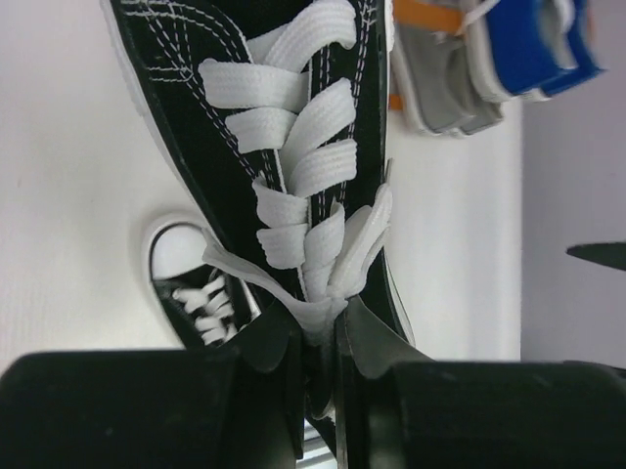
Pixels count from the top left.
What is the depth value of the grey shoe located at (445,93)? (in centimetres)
48.2

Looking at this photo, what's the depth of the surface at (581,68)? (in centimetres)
38.4

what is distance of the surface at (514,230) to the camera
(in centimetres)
69.7

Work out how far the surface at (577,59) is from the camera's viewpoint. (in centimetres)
38.3

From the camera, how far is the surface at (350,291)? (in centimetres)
11.2

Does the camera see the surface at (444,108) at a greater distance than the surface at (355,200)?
Yes

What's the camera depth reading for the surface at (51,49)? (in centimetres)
34.5

